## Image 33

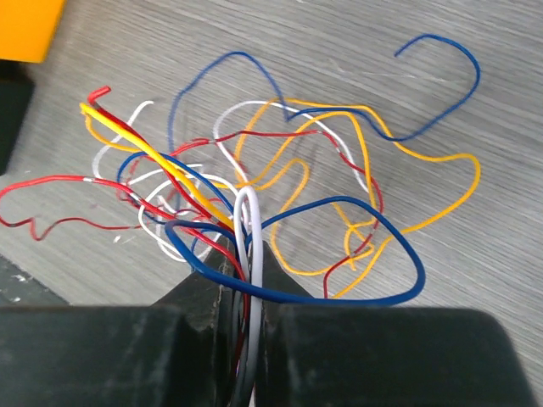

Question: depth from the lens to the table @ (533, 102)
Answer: It's roughly 203 mm from the lens.

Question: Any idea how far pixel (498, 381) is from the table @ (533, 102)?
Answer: They're about 221 mm apart.

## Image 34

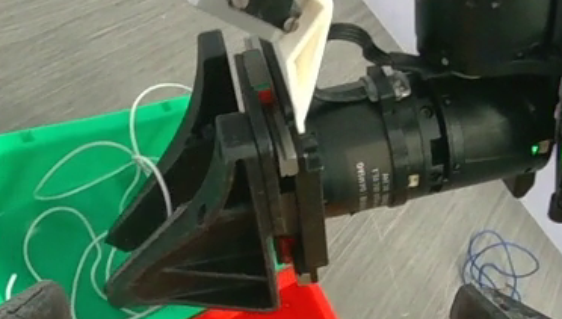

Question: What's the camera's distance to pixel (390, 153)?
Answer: Depth: 267 mm.

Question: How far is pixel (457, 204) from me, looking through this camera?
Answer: The depth is 672 mm.

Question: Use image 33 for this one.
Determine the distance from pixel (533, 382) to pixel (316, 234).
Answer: Just about 162 mm.

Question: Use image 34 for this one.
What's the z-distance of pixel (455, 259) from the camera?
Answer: The camera is 628 mm from pixel (455, 259).

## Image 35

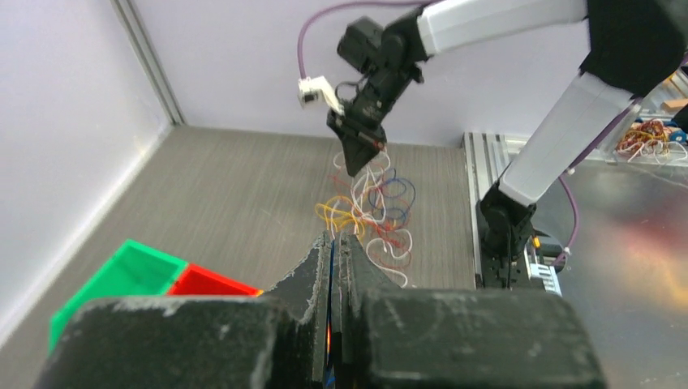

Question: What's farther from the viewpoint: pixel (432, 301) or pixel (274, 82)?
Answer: Pixel (274, 82), it's more distant.

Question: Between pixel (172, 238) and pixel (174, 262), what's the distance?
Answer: That's roughly 144 mm.

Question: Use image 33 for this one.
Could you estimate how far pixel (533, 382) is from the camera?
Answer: That's 237 mm.

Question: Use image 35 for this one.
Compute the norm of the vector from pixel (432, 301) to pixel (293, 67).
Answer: It comes to 793 mm.

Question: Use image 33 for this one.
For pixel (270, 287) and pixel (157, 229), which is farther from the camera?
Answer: It's pixel (157, 229).

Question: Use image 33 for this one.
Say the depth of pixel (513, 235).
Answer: That's 221 mm.

